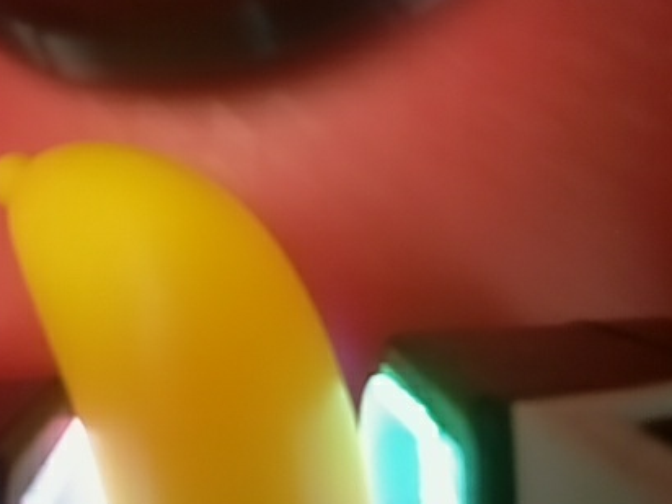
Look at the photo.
Input: What is the depth value of pixel x=431, y=101 (cm)? Digits only.
Output: 7.8
Input: how far away is pixel x=483, y=7 from pixel x=617, y=22
Give it in cm. Digits only.
Output: 2.0
Input: Camera-to-pixel x=483, y=7 range (cm)? Digits only.
Output: 7.9
Input: Estimate the distance between the camera and pixel x=617, y=22. Give it in cm. Digits only.
Output: 8.2
Input: Is distance camera to pixel x=535, y=289 smaller than 20 centimeters?
Output: yes
Input: dist pixel x=431, y=101 to pixel x=398, y=92 (cm)? Digits only.
Output: 0.5
